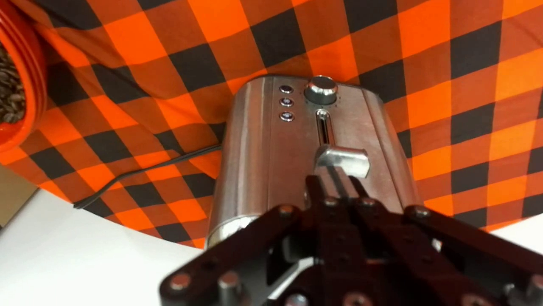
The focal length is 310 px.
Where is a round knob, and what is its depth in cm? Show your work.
Position in the image: (321, 89)
Opposite edges: (306, 86), (336, 93)
Span in the image = sqrt((336 - 306)^2 + (93 - 86)^2) = 31 px
True span ≈ 2.4 cm
Distance = focal length * true span / span in the image = 310 * 2.4 / 31 = 24.0 cm
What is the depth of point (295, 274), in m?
0.124
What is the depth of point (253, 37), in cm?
27.3
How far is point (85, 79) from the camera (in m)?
0.306
